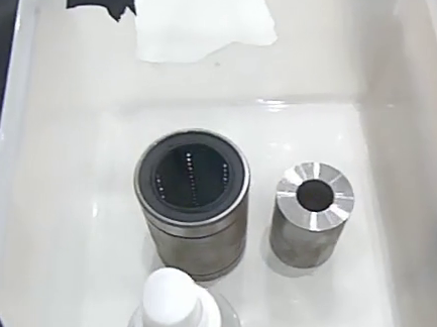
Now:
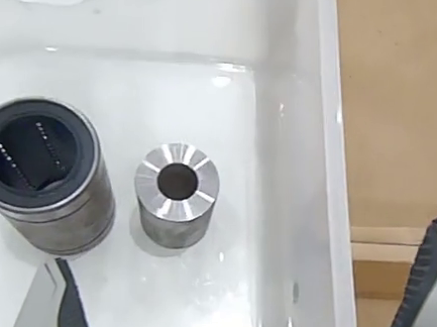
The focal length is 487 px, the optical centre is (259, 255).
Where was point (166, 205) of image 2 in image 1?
[309, 216]
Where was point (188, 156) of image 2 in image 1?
[321, 173]
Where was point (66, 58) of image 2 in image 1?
[187, 110]
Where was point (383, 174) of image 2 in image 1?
out of view
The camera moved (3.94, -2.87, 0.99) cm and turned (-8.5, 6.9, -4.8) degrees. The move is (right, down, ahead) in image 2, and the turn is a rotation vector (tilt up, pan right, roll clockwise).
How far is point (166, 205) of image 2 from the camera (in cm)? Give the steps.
Match in image 1: (309, 216)
Lens distortion: small
With the camera's turn undone = (309, 216) rotated by (8.5, -6.9, 4.8) degrees = (257, 144)
Disparity in x = 257 − 166 = 91 px
Pixels from centre = 257 − 259 = -2 px
Depth = (focal length × move right − pixels from centre × move ahead) ÷ disparity = (487 × 3.94 − (-2) × 0.99) ÷ 91 = (1918.78 − (-1.98)) ÷ 91 = 1920.76 ÷ 91 = 21.1 cm
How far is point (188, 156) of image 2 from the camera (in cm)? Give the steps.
Match in image 1: (321, 173)
Lens distortion: small
With the camera's turn undone = (321, 173) rotated by (8.5, -6.9, 4.8) degrees = (273, 101)
Disparity in x = 273 − 188 = 85 px
Pixels from centre = 273 − 259 = 14 px
Depth = (focal length × move right − pixels from centre × move ahead) ÷ disparity = (487 × 3.94 − 14 × 0.99) ÷ 85 = (1918.78 − 13.86) ÷ 85 = 1904.92 ÷ 85 = 22.4 cm
